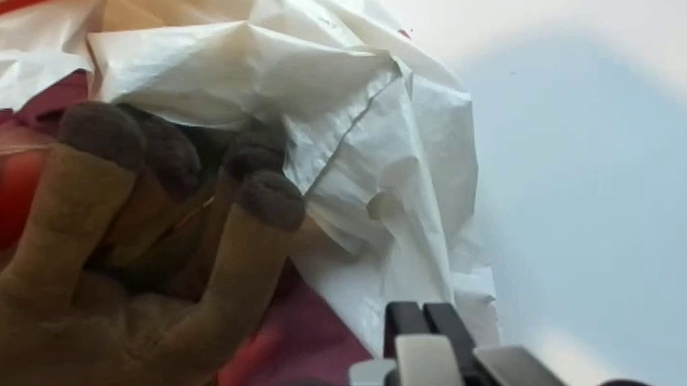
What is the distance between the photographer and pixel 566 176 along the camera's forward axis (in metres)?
0.368

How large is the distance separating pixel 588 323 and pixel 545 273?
0.034 m

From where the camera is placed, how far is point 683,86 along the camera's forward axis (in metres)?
0.368

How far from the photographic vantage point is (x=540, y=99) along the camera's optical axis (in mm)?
369

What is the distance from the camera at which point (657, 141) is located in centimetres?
36.7

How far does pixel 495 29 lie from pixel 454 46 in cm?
2.2

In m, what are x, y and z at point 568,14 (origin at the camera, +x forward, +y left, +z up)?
(0.371, -0.112, 0.089)

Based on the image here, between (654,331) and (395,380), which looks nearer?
(395,380)

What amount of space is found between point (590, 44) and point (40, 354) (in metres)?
0.298

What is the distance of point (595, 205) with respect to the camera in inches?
14.45

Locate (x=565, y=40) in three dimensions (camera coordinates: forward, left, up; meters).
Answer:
(0.370, -0.111, 0.076)

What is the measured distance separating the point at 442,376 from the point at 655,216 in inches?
10.97

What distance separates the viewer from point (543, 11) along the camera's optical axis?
14.59 inches

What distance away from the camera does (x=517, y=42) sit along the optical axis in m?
0.370

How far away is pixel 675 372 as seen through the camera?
1.187 feet

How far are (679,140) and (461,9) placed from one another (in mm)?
127

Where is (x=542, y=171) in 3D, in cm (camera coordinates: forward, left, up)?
(36.8, -10.1, 1.0)

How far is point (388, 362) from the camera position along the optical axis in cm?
13.5
